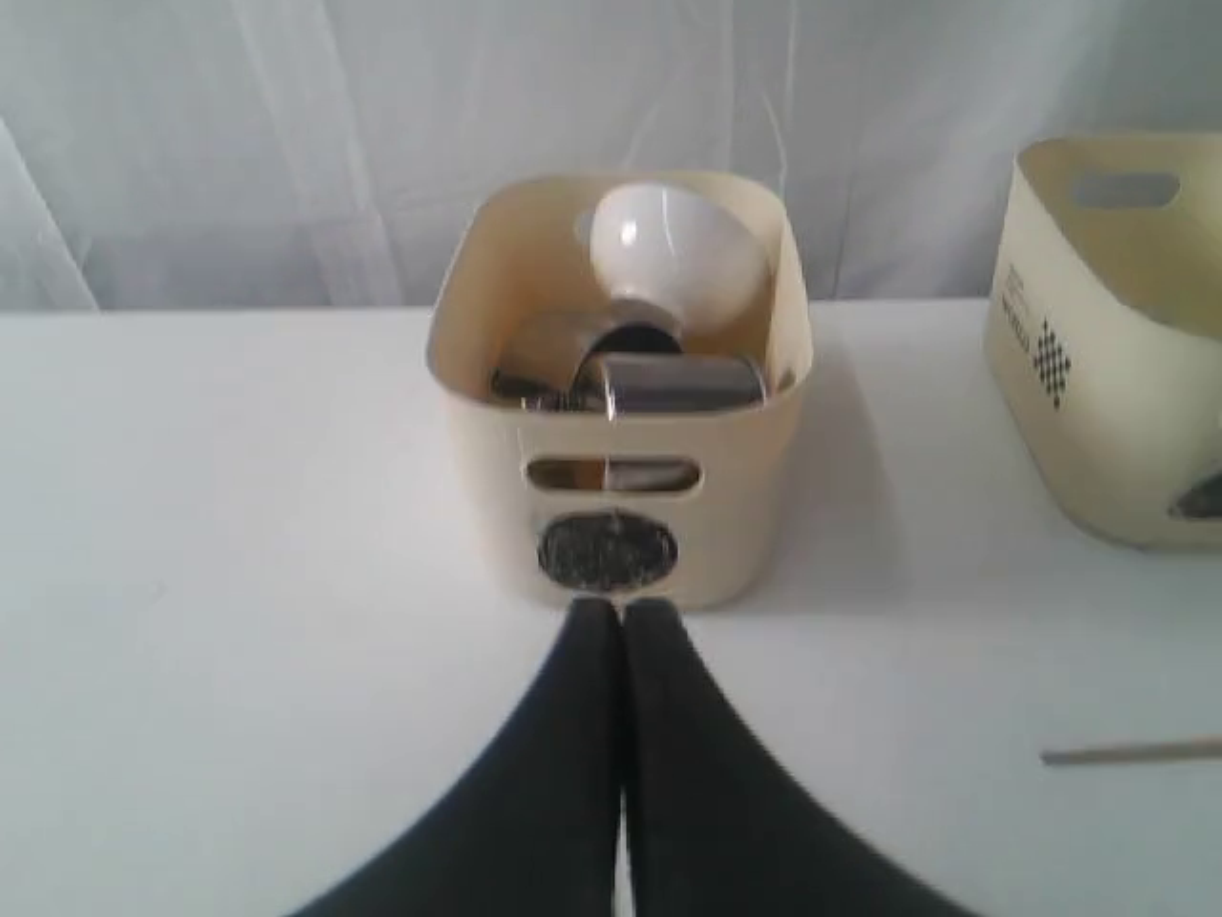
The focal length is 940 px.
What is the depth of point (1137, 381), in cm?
44.5
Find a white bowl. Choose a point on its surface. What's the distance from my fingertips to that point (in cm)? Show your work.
Where the fingertips would meet: pixel (621, 666), depth ~ 12.0 cm
White bowl: pixel (673, 249), depth ~ 51.0 cm
Forward = object depth - fingertip depth = 51.0 - 12.0 = 39.0 cm
Right of the fingertips ~ 3.4 cm
Down from the fingertips ~ -12.2 cm
Straight-line distance = sqrt(forward**2 + right**2 + down**2) = sqrt(39.0**2 + 3.4**2 + (-12.2)**2) = 41.0 cm
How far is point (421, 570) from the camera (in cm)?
51.4
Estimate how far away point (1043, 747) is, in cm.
41.9
